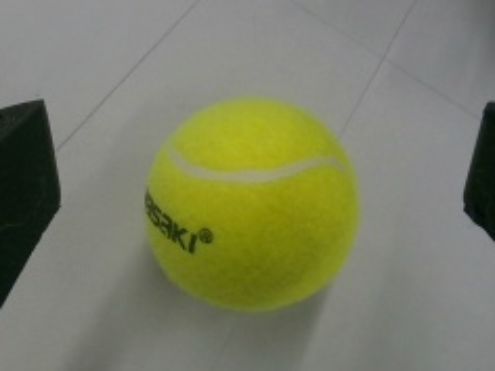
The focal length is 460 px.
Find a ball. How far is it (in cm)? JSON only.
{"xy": [252, 202], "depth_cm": 11.6}
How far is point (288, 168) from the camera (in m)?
0.119
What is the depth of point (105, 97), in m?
0.191
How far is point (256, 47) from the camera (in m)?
0.222
